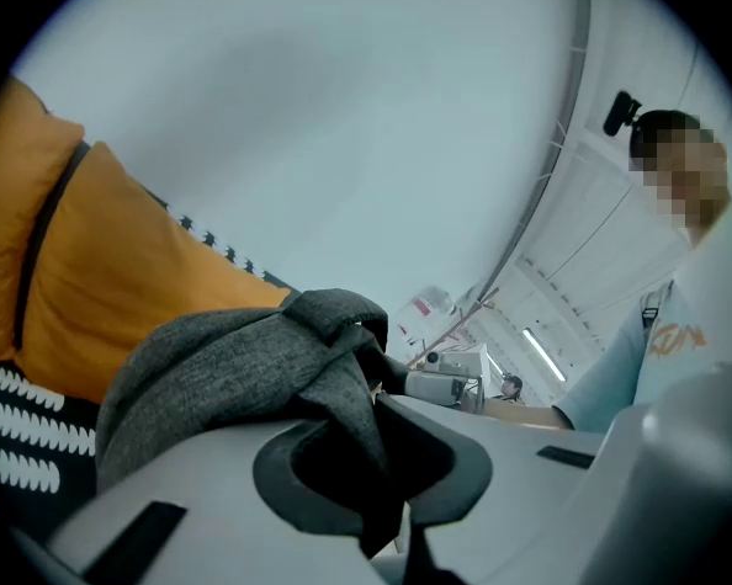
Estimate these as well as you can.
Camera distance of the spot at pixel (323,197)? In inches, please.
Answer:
19.3
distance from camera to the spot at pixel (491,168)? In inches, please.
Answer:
31.4
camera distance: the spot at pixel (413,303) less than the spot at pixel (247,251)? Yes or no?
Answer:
No.
